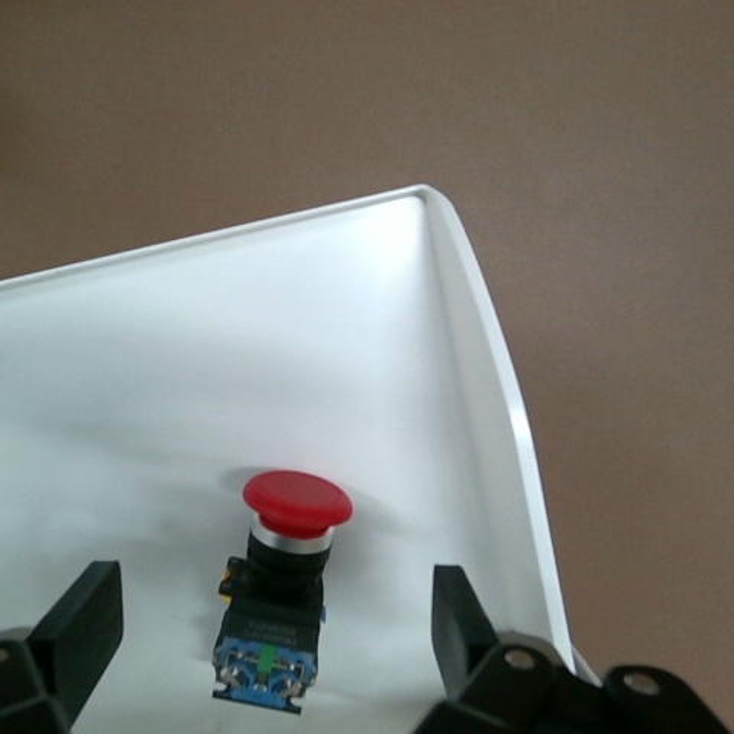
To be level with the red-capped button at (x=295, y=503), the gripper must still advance 1.6 in.
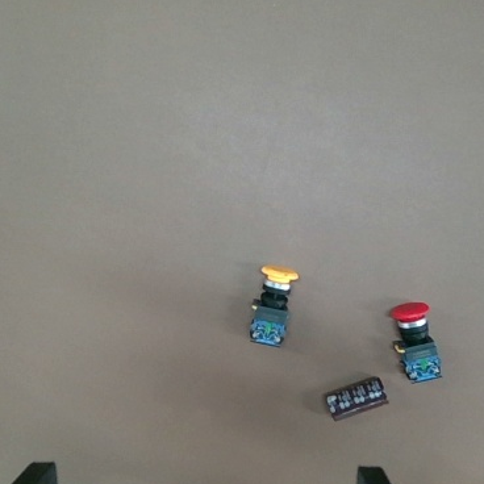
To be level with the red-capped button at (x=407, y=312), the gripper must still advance 14.0 in.
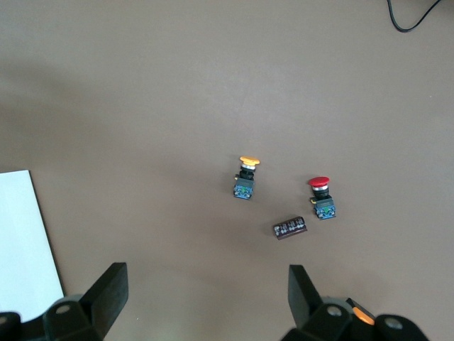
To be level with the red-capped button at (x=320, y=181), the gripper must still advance 14.2 in.
